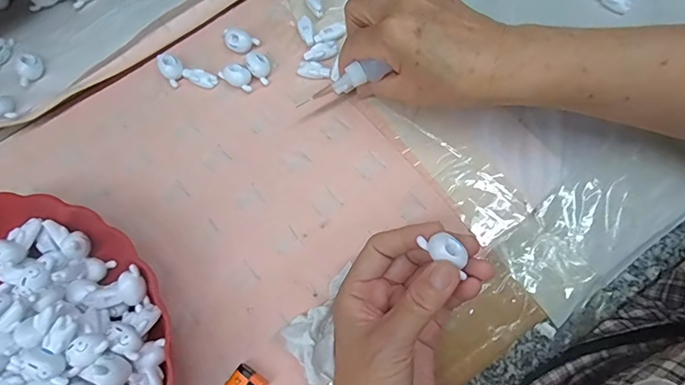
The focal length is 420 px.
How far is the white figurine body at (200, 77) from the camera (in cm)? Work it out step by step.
Opposite edges: (183, 70), (217, 84)
True span: about 3.2 cm
Span in the image = sqrt((217 - 183)^2 + (84 - 70)^2) = 37 px
Distance = focal length * true span / span in the image = 420 * 3.2 / 37 = 36.3 cm
